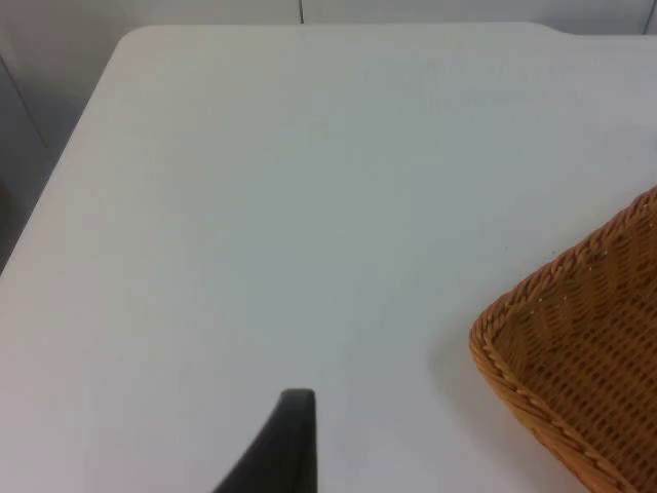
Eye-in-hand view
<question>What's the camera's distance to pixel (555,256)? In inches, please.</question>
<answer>20.0 inches</answer>
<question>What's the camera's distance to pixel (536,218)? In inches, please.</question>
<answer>21.1 inches</answer>
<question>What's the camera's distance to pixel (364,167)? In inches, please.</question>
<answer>23.1 inches</answer>
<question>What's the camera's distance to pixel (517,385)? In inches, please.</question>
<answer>14.4 inches</answer>
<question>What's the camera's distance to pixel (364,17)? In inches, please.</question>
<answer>29.3 inches</answer>
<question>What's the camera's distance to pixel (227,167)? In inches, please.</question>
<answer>23.4 inches</answer>
